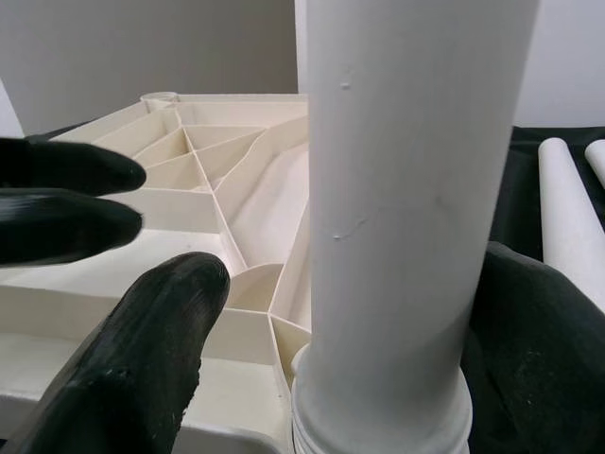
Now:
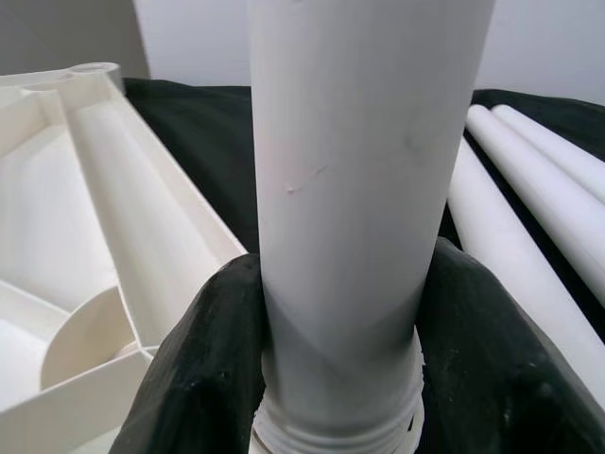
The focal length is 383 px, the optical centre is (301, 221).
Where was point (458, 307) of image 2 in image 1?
on the gripper
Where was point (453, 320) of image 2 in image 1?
on the gripper
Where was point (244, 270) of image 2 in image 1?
on the gripper
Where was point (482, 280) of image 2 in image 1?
on the gripper
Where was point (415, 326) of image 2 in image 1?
on the gripper
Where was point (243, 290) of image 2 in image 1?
on the gripper
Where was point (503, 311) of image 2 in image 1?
on the gripper
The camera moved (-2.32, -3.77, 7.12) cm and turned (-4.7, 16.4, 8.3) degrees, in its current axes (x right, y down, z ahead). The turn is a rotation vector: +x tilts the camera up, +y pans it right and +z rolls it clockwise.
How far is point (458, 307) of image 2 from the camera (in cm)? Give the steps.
Match in image 1: it moves with the camera, so can't triangulate
Depth ≈ 6.6 cm
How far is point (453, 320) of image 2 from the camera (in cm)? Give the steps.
Match in image 1: it moves with the camera, so can't triangulate
Depth ≈ 6.7 cm
